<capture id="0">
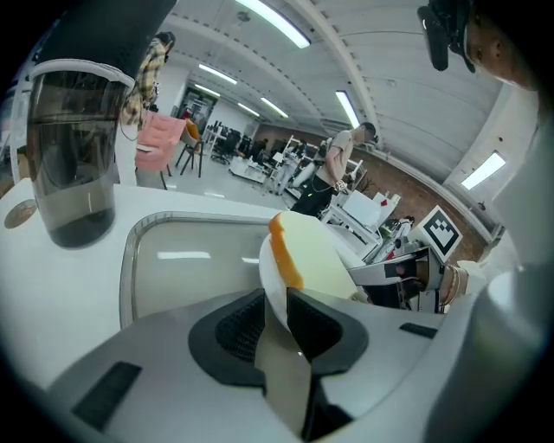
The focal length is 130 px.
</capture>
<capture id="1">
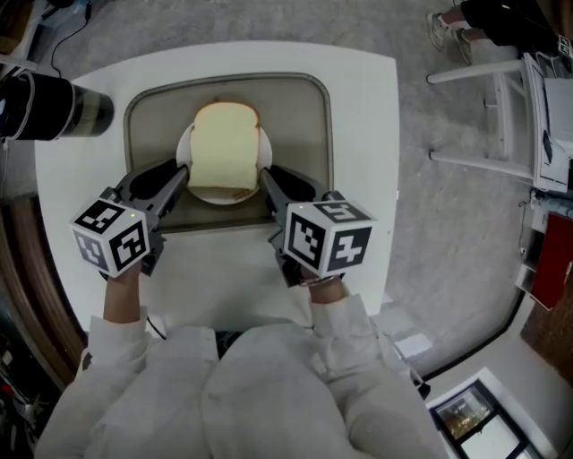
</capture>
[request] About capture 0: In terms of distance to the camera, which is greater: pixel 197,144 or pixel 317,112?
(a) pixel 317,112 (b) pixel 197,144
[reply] a
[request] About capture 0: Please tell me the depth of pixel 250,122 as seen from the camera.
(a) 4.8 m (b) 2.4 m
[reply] a
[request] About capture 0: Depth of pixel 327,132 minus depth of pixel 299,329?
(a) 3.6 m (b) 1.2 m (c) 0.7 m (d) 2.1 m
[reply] a
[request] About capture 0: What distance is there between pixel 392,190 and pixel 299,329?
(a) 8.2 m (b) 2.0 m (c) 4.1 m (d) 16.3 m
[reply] c
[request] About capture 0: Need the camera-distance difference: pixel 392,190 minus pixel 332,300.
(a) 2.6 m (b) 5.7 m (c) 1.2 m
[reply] a
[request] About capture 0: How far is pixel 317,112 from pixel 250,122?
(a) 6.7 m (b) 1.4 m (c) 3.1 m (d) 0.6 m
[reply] c
